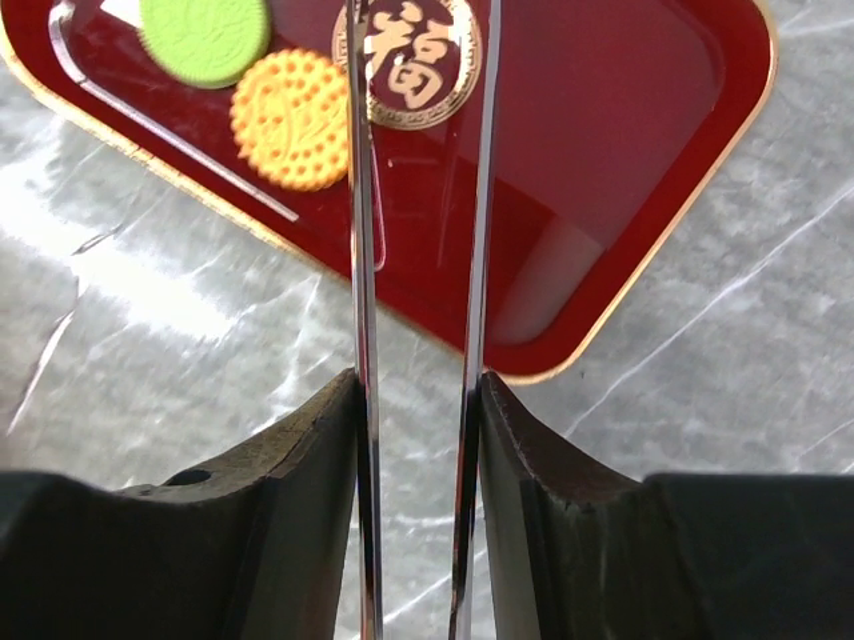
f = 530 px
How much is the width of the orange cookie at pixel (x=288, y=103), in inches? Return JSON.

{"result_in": 1.6}

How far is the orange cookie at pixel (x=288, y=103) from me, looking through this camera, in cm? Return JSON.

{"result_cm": 18.6}

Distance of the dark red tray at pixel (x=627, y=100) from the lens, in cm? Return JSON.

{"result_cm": 20.5}

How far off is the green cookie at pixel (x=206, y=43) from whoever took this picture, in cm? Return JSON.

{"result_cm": 18.1}

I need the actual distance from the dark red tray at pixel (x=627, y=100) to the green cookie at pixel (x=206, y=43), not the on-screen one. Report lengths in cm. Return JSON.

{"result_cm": 15.7}

